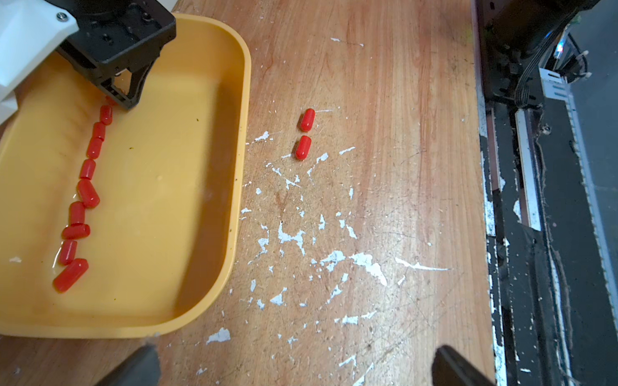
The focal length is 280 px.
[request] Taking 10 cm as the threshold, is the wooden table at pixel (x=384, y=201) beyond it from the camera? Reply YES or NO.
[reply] YES
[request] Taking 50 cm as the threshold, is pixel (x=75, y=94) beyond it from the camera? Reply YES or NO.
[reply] NO
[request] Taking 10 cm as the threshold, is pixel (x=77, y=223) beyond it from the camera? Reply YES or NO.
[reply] YES
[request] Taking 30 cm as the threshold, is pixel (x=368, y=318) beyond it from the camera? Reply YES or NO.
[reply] NO
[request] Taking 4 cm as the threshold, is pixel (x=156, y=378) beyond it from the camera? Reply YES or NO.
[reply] YES
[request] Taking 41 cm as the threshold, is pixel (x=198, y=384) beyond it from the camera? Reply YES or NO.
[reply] NO
